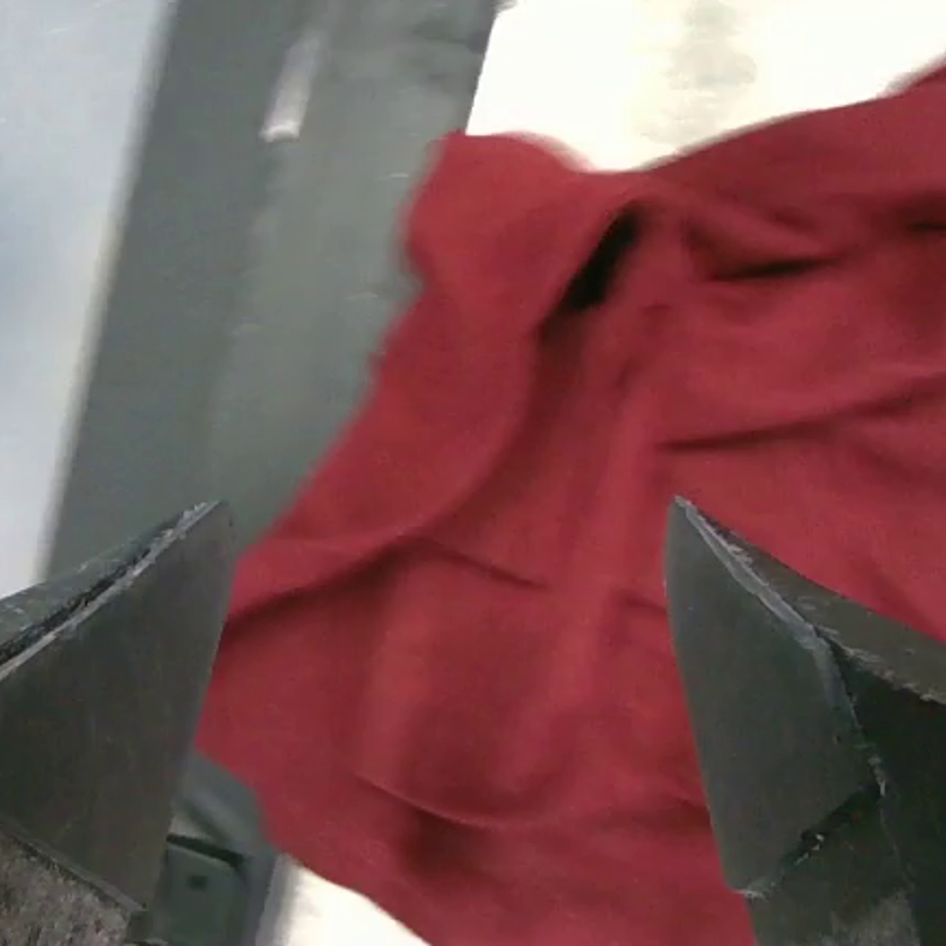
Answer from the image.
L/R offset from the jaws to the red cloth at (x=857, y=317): right 13.2 cm
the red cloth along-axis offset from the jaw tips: 12.7 cm
